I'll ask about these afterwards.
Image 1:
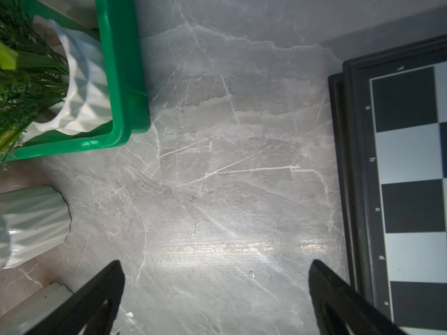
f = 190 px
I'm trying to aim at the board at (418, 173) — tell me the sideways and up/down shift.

Go 14.1 cm right and 2.3 cm up.

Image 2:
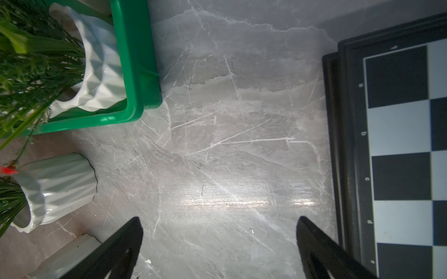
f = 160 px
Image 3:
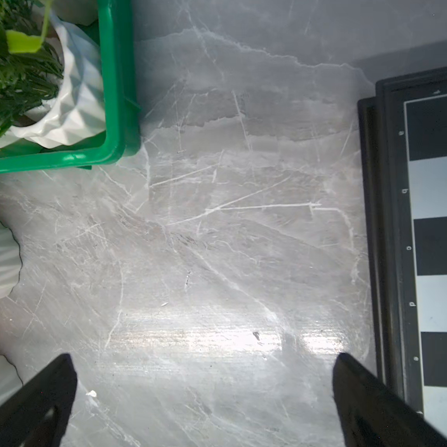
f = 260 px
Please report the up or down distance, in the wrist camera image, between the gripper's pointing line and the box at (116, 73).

Target offset 9.2 cm up.

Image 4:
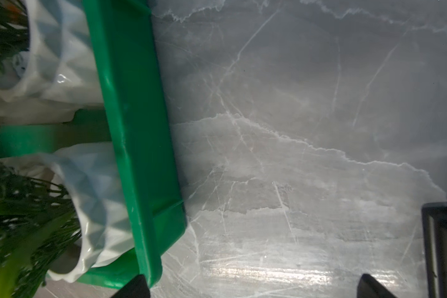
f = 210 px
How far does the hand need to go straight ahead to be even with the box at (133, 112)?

Close to 8.8 cm.

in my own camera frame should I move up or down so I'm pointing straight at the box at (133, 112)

Up in the wrist-cam view.

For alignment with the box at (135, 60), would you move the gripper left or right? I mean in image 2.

Easy: left.

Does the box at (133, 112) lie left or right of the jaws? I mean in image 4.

The answer is left.

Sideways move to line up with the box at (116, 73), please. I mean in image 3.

It's 6.6 cm left.

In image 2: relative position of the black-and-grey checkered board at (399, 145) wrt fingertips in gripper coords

13.7 cm right, 2.9 cm up and 4.2 cm forward to reach the black-and-grey checkered board at (399, 145).

